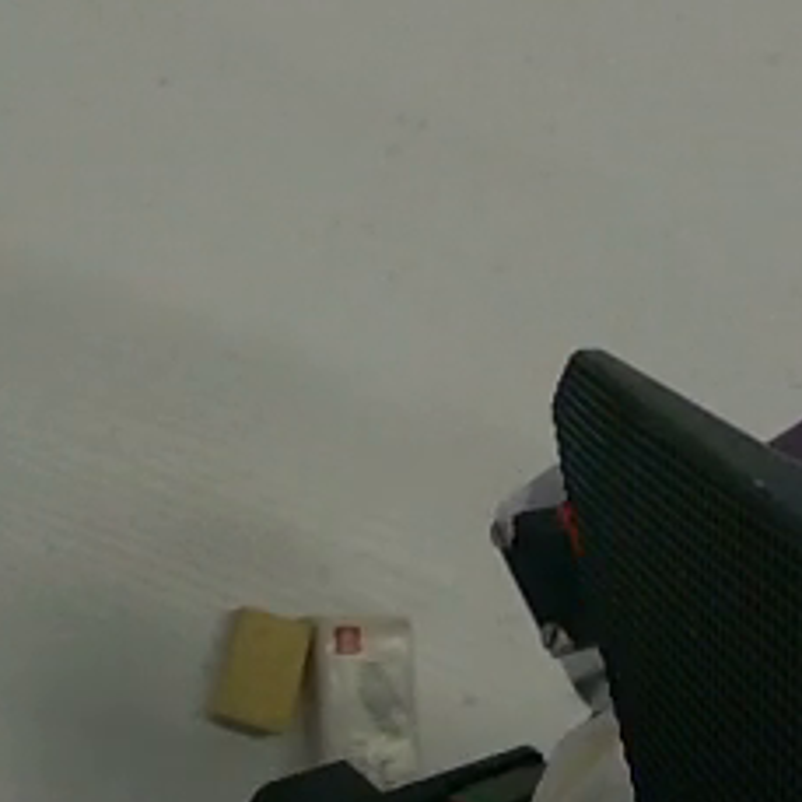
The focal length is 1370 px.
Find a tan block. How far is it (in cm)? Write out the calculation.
Location: (267, 670)
Edge pixels: (250, 732), (273, 615)
Apparent span = √((273 − 250)² + (732 − 615)²) = 119 px
Physical span ≈ 3.4 cm
Distance from the camera = focal length × physical span ÷ apparent span = 1370 × 3.4 ÷ 119 = 39.1 cm
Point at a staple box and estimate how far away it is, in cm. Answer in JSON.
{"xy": [362, 691], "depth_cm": 40.2}
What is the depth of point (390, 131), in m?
0.484
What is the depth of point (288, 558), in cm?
42.4
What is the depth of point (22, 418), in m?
0.414
